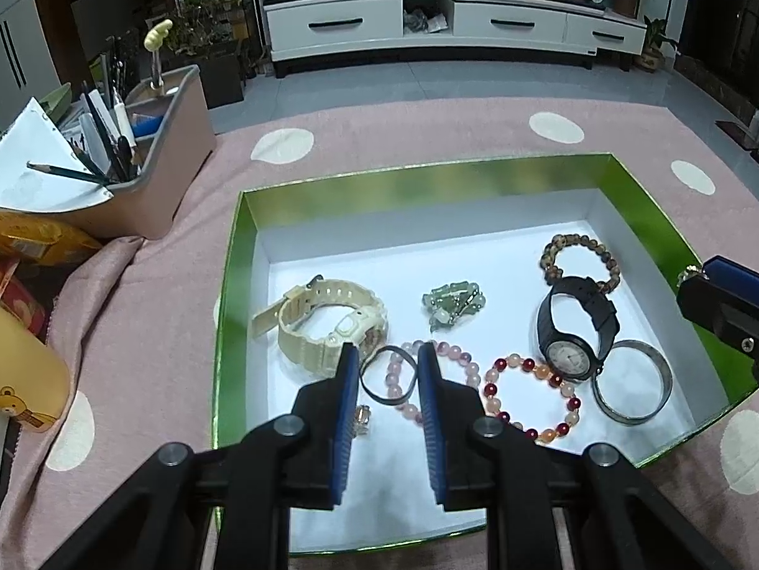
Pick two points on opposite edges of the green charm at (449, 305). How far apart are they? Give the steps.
Actual size ≈ 3.7 cm
Endpoints: (428, 314), (481, 293)
Size in pixels = √((481 - 428)² + (314 - 293)²) = 57 px
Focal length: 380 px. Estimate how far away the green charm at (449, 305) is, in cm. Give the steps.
Depth = focal length · actual size / size in pixels = 380 · 3.7 / 57 = 24.7 cm
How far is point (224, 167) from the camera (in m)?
0.38
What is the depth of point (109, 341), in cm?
23.5
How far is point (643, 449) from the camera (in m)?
0.17
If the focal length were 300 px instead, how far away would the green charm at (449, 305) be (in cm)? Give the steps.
Depth = focal length · actual size / size in pixels = 300 · 3.7 / 57 = 19.5 cm
